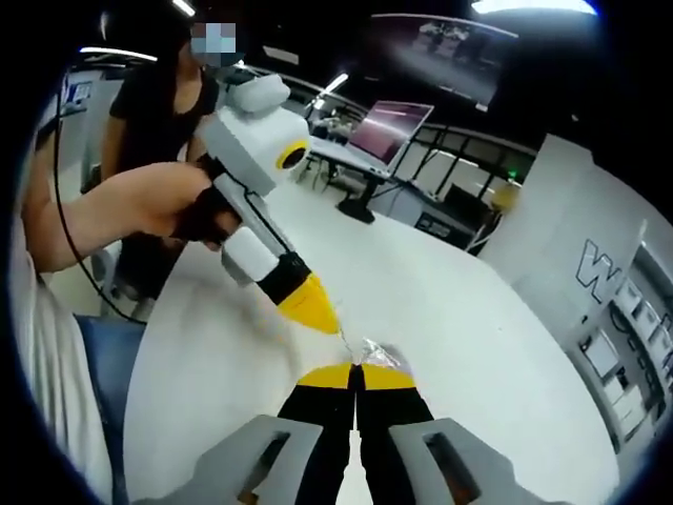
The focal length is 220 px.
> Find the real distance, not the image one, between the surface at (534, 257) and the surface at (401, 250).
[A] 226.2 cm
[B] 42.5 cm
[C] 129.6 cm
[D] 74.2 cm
[A] 226.2 cm
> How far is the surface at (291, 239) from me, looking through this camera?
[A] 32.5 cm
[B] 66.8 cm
[A] 32.5 cm
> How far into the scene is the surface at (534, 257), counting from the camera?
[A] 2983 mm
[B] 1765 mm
[B] 1765 mm
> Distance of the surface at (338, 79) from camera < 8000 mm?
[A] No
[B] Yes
[B] Yes
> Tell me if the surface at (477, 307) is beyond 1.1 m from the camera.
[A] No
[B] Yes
[A] No
